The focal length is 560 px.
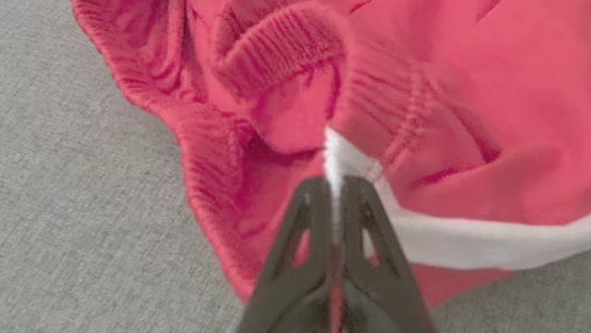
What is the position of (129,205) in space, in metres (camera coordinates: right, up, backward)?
(-0.056, -0.013, -0.193)

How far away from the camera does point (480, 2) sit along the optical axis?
0.646ft

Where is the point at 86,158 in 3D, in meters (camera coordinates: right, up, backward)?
(-0.075, 0.003, -0.207)

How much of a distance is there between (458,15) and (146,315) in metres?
0.147

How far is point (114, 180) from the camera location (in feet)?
0.656

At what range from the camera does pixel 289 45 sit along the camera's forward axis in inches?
5.54

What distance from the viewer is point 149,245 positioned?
0.185 meters

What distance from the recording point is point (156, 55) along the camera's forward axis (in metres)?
0.200

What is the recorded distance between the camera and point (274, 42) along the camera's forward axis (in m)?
0.142

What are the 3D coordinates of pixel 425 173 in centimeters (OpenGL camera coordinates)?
(2.7, -0.1, -11.6)

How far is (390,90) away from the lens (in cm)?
11.0

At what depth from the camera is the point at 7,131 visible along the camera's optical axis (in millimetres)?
220

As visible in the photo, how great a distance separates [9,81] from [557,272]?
219 millimetres

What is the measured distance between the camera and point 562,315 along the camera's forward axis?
0.159 metres

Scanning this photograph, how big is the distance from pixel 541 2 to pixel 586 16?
0.015 m

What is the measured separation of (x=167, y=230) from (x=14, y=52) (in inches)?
4.68

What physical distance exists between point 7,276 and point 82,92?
75 millimetres
